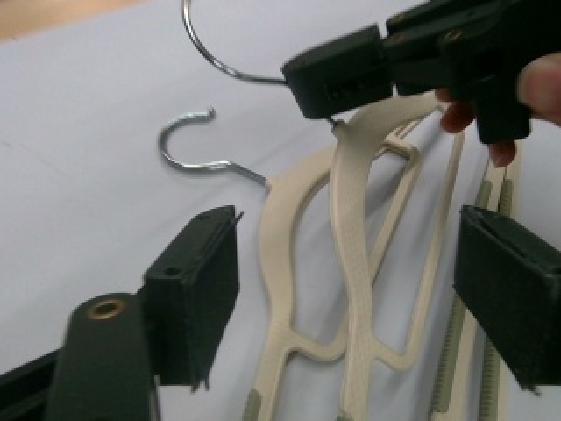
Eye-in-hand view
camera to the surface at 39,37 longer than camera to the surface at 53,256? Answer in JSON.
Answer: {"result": true}
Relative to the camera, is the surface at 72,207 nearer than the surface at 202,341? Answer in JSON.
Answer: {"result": false}
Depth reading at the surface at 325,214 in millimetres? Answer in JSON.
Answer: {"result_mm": 218}
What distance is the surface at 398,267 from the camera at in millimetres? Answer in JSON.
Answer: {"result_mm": 202}
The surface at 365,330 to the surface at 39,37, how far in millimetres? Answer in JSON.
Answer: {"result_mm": 303}
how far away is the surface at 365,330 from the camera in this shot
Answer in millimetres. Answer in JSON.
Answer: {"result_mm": 175}
